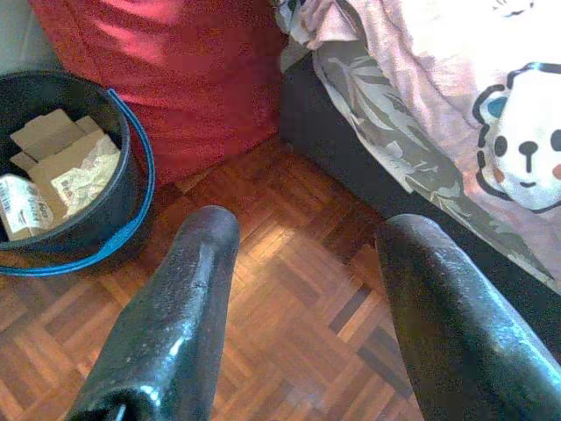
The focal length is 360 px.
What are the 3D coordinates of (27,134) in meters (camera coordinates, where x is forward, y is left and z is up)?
(0.621, 0.450, 0.132)

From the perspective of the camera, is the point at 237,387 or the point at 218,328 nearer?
the point at 218,328

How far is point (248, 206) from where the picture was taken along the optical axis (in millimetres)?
819

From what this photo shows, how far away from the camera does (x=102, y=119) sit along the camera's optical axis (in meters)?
0.631

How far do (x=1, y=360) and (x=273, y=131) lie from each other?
0.719m

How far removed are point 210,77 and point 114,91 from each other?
0.170m

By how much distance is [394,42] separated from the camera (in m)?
0.478

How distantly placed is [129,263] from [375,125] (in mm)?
557

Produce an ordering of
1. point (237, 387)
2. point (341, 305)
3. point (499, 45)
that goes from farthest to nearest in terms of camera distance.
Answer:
point (341, 305)
point (237, 387)
point (499, 45)

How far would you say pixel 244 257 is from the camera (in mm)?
772

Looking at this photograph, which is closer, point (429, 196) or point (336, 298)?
point (429, 196)

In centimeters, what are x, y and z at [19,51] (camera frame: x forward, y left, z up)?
(55.4, 41.3, 24.8)

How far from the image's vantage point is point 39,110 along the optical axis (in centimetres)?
61.4

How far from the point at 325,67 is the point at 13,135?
554 mm

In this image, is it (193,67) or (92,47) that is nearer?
(92,47)

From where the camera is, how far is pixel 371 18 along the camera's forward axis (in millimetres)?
478

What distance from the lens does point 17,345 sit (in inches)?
26.26

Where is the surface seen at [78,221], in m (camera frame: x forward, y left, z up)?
(0.477, 0.276, -0.015)

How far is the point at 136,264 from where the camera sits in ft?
2.429

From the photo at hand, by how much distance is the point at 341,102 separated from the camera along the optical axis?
0.629 m

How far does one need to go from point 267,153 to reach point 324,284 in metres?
0.346

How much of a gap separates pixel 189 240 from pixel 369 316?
72.5 centimetres

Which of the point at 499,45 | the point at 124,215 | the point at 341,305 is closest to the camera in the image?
the point at 499,45
